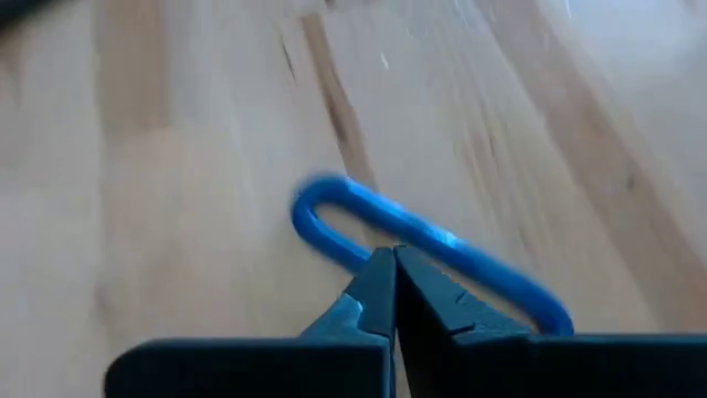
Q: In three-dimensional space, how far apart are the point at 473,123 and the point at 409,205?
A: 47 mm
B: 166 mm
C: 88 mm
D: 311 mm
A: A
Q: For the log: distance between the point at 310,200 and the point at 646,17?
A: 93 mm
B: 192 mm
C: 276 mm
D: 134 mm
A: B
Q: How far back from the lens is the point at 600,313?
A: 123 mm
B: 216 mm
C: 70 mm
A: A
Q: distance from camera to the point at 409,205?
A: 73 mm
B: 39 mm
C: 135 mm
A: C
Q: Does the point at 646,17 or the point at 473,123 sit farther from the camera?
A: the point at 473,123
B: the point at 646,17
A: B
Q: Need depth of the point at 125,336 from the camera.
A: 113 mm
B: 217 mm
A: A
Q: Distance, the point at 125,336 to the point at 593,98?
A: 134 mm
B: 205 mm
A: B
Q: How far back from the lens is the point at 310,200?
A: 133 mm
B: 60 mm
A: A
